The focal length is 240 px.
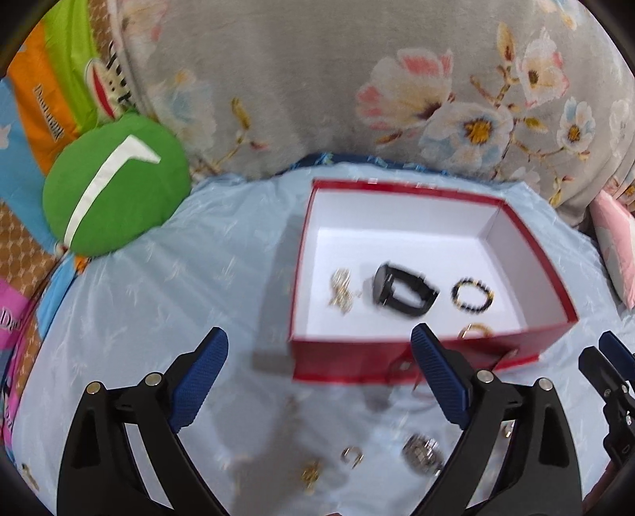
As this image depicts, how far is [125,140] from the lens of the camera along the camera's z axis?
0.348 m

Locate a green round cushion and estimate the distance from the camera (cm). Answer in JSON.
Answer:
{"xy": [115, 186], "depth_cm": 34.2}

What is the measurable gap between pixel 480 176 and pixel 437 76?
0.274 metres

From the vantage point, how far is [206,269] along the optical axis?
1.089 feet

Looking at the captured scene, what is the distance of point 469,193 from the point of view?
1.060ft

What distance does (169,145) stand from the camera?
0.426 meters

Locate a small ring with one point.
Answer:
(351,455)

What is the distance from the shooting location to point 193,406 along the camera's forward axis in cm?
6.9

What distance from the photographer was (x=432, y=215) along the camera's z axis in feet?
1.170

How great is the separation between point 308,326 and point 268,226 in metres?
0.193

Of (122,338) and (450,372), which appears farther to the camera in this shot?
(122,338)

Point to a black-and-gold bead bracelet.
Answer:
(474, 294)

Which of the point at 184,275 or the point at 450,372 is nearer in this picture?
the point at 450,372

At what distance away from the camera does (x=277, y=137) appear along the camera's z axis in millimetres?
440

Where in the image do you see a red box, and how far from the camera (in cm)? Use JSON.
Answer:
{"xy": [349, 363], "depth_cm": 19.0}

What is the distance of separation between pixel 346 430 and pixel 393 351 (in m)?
0.095

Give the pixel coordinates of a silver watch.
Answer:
(422,456)

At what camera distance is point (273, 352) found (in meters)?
0.247

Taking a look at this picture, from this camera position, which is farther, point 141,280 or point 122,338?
point 141,280

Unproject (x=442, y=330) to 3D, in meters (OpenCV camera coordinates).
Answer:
(0.152, 0.088, 0.259)

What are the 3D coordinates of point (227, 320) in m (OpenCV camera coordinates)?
(-0.108, 0.076, 0.273)

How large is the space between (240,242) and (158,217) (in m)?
0.230

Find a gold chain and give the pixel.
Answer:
[340,291]
